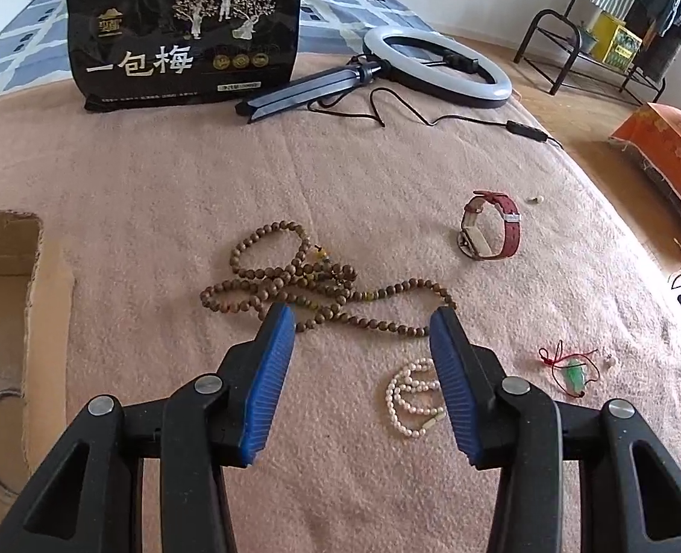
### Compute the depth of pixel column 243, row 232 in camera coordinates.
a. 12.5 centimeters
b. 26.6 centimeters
b

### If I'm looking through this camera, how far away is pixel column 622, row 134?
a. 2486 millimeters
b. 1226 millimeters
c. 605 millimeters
b

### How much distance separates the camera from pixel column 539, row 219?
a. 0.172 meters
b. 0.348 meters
b

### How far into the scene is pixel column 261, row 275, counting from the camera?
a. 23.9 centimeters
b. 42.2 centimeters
a

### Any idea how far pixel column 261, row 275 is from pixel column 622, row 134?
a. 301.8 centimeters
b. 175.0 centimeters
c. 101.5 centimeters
b

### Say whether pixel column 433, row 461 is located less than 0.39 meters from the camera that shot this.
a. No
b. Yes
b

